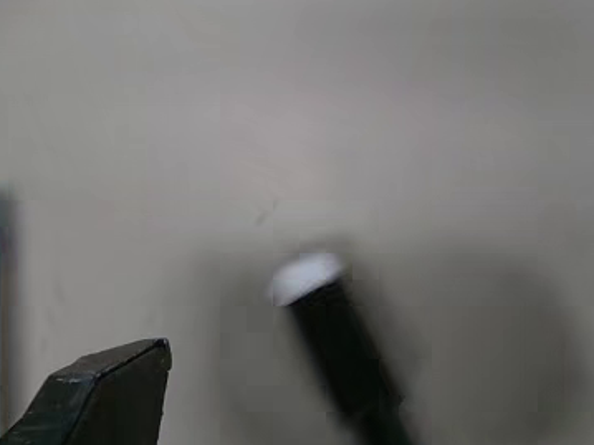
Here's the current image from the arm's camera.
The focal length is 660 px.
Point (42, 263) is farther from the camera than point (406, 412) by 21 mm.
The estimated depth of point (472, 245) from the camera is 119 mm.
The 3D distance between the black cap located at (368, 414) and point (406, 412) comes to 8 mm.
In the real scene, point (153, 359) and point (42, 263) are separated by 48 mm, point to point.
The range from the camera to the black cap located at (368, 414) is 107 mm.
